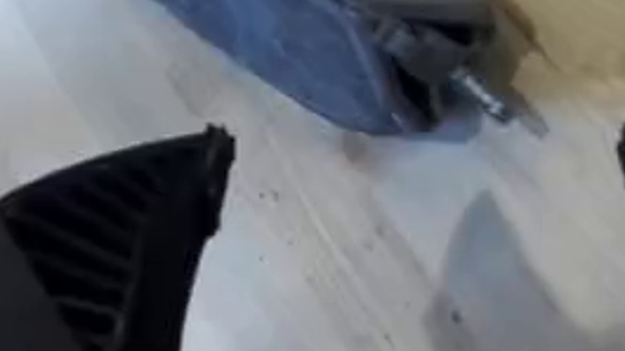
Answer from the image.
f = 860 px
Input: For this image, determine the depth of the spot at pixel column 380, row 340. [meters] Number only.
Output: 0.345
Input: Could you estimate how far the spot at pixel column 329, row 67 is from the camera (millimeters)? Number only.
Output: 304
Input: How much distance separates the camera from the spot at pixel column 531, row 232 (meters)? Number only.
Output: 0.320
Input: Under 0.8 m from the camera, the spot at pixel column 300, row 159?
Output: Yes
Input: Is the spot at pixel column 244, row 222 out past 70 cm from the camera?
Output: No
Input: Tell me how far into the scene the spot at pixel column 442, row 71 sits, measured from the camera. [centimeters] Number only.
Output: 29.4
